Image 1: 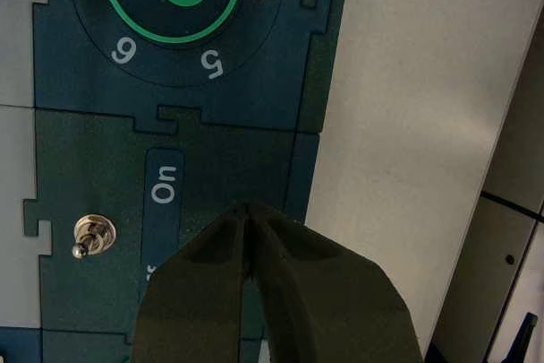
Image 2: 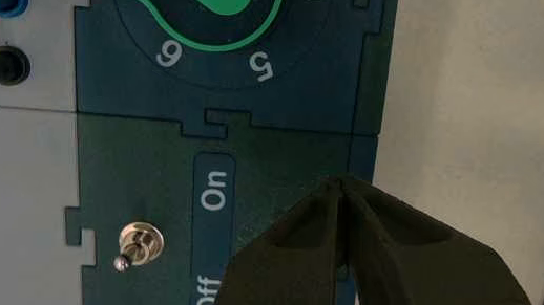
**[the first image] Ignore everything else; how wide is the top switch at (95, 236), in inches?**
Approx. 0.7 in

